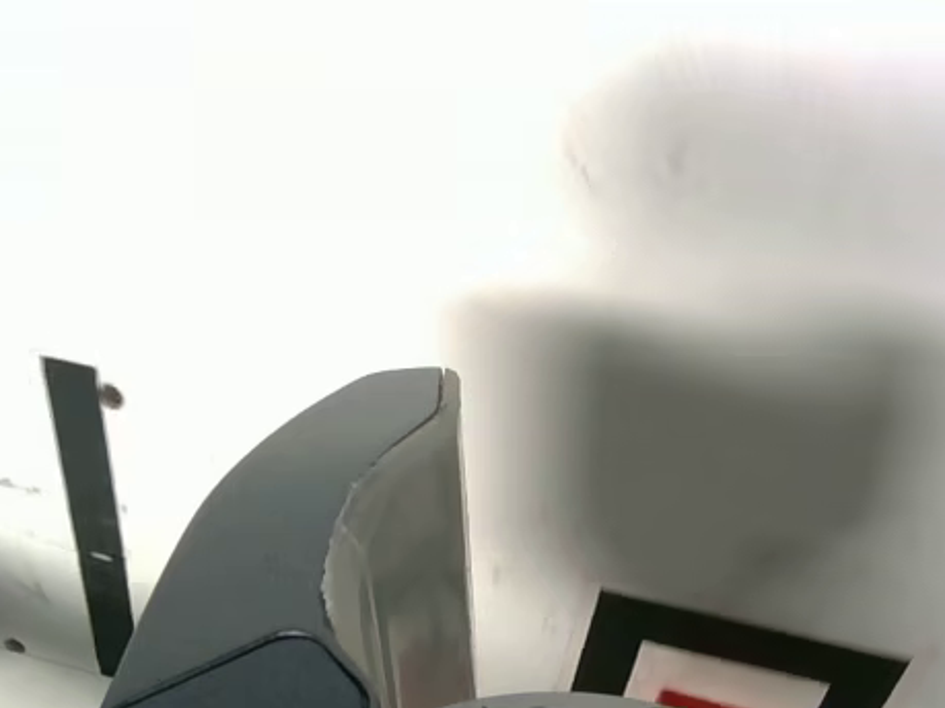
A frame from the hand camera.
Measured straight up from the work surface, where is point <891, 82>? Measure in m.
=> It's 0.000 m up.
